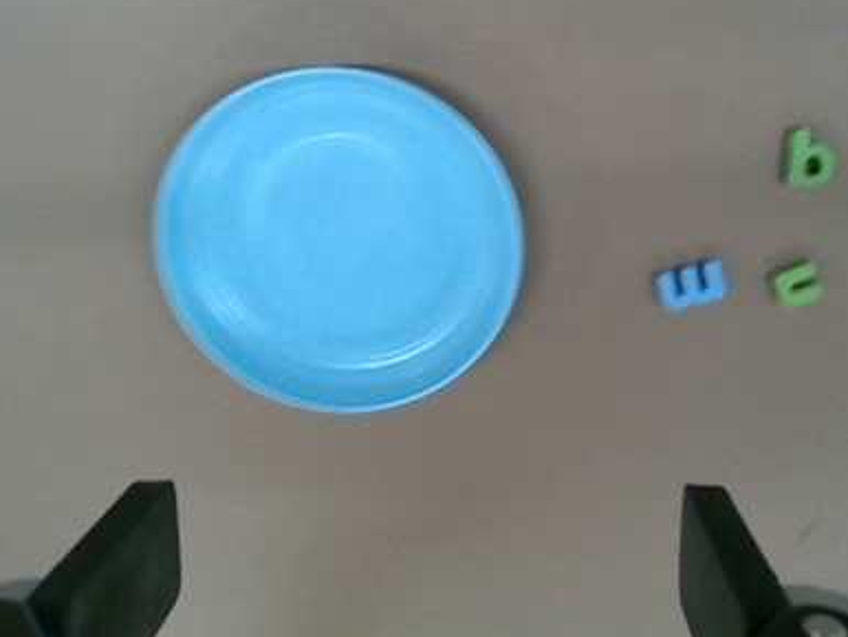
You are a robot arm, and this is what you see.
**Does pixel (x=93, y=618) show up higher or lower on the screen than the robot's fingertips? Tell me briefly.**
In the photo, pixel (x=93, y=618) appears lower than the robot's fingertips.

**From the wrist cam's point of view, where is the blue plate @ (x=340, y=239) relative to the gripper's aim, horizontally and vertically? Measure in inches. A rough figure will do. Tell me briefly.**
3 in left and 1 in up, roughly.

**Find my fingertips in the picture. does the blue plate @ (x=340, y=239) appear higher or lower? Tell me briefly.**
The blue plate @ (x=340, y=239) is higher in the picture.

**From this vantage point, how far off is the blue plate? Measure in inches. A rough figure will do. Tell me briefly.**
About 19 in from the camera.

